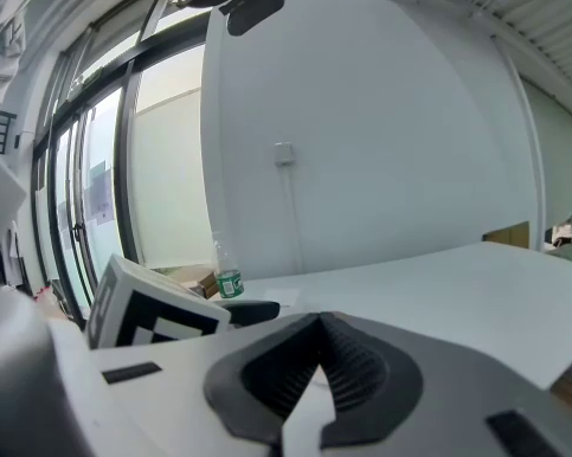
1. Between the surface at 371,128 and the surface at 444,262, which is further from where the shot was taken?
the surface at 371,128
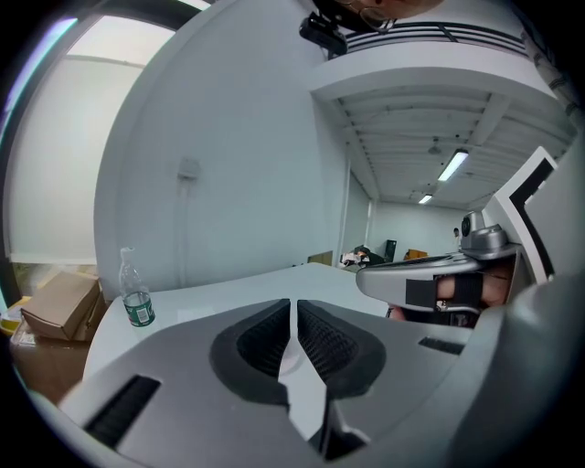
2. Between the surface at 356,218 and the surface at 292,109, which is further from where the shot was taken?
the surface at 356,218
